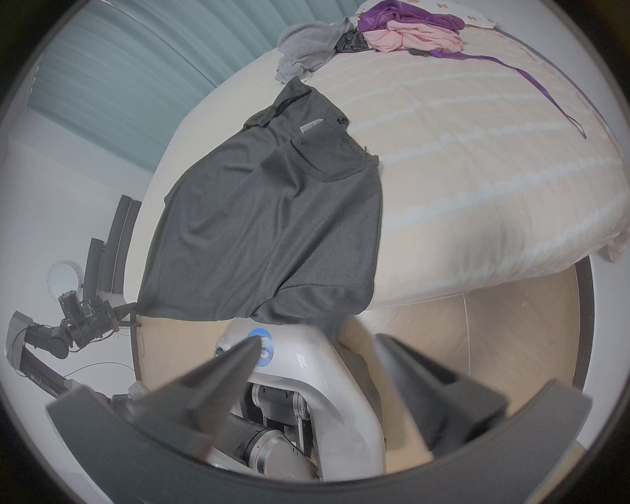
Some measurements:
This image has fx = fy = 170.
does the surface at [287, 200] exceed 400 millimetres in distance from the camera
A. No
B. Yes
A
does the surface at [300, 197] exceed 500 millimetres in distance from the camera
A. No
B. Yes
A
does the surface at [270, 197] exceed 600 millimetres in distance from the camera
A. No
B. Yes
A
